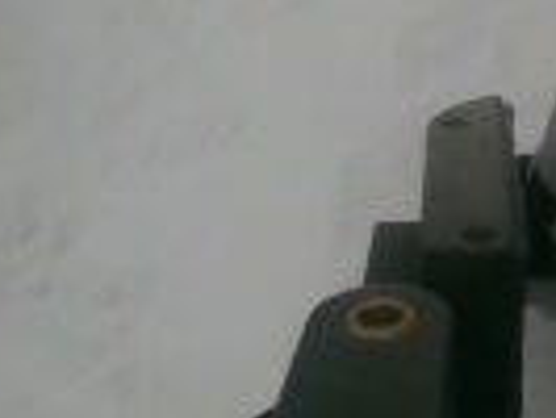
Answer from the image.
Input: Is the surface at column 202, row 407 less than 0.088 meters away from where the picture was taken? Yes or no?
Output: no
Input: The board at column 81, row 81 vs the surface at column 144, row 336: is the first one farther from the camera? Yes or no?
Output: yes
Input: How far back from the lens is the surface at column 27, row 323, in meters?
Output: 0.201 meters
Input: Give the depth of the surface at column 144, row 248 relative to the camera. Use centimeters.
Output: 18.2 centimeters
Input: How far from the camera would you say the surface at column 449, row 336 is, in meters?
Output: 0.070 meters
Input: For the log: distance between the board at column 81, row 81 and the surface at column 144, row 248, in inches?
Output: 1.9 inches
